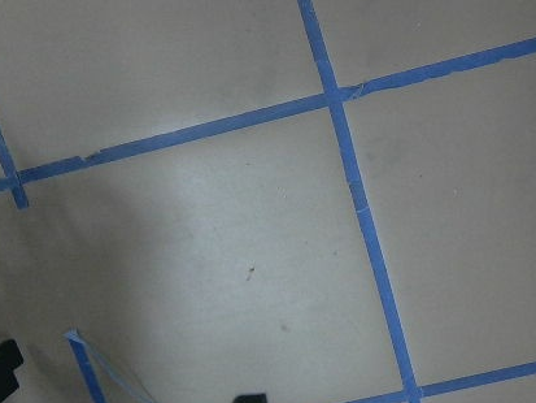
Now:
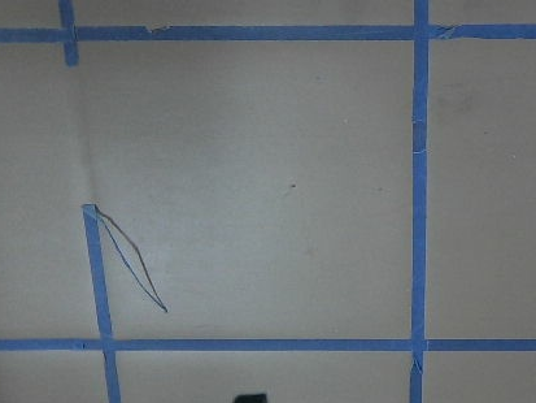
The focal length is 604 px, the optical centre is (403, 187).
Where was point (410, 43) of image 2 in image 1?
[325, 110]
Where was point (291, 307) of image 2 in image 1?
[281, 384]
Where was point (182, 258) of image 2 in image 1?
[168, 360]
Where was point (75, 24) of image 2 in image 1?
[17, 169]
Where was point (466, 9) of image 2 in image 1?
[369, 65]
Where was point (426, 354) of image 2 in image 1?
[423, 401]
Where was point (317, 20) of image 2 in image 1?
[232, 110]
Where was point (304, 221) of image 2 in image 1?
[271, 301]
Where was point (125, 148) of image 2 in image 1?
[89, 271]
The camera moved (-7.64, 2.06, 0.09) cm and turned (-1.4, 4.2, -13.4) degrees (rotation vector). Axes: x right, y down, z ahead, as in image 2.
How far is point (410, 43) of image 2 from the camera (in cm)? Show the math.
Same point in image 1: (325, 110)
Lens distortion: small
Corrected for the turn = (325, 110) rotated by (1.4, -4.2, 13.4) degrees = (302, 73)
Parallax in x = 302 − 410 = -108 px
Pixels from centre = 302 − 403 = -101 px
Depth = (focal length × move right − pixels from centre × move ahead) ÷ parallax = (604 × (-7.64) − (-101) × 0.09) ÷ (-108) = (-4614.56 − (-9.09)) ÷ (-108) = -4605.47 ÷ (-108) = 42.6 cm
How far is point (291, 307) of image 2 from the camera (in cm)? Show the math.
Same point in image 1: (281, 384)
Lens distortion: small
Corrected for the turn = (281, 384) rotated by (1.4, -4.2, 13.4) degrees = (194, 333)
Parallax in x = 194 − 291 = -97 px
Pixels from centre = 194 − 403 = -209 px
Depth = (focal length × move right − pixels from centre × move ahead) ÷ parallax = (604 × (-7.64) − (-209) × 0.09) ÷ (-97) = (-4614.56 − (-18.81)) ÷ (-97) = -4595.75 ÷ (-97) = 47.4 cm
